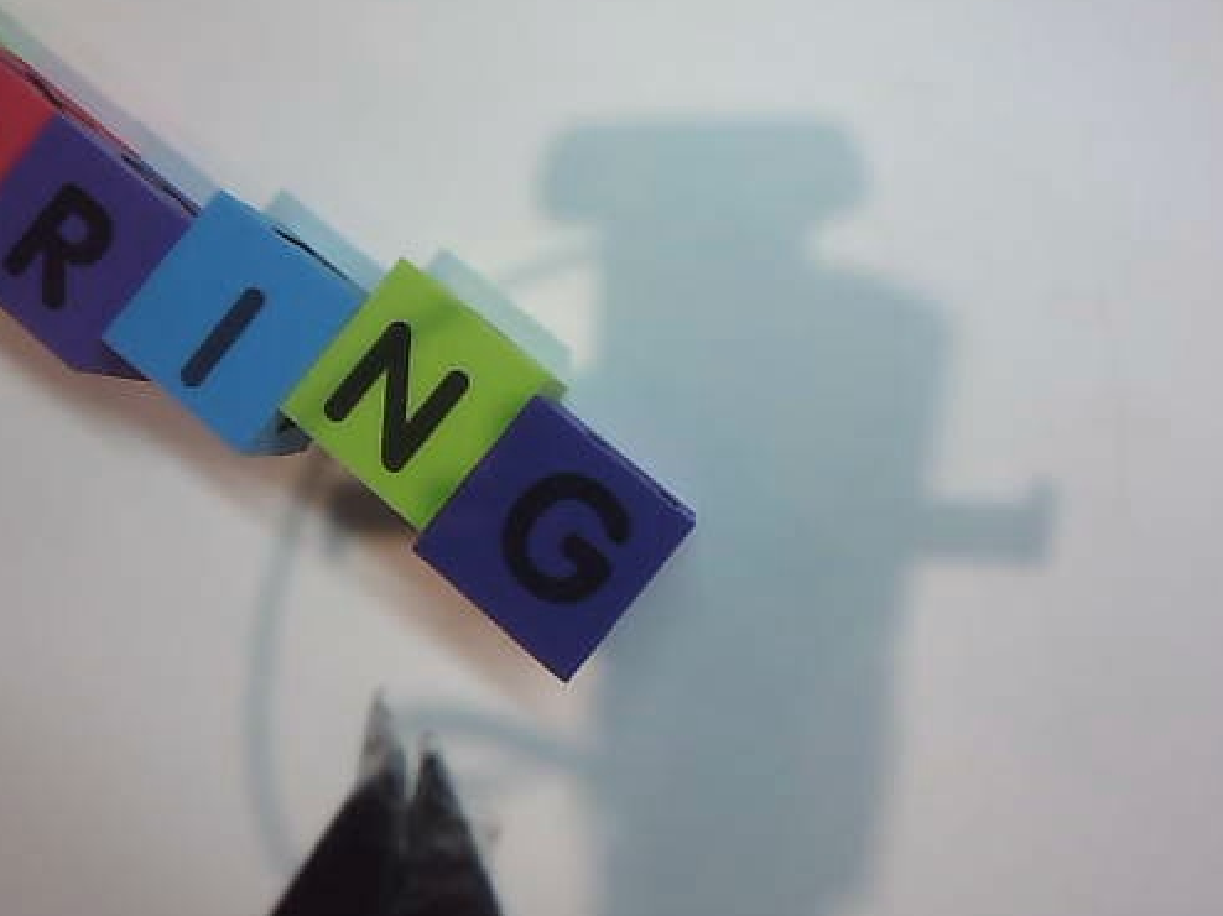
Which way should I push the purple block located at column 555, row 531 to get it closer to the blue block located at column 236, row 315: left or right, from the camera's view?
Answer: Left
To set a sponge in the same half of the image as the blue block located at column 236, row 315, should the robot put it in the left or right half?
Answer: Left
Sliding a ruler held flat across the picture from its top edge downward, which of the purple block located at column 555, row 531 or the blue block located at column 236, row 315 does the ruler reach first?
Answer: The blue block
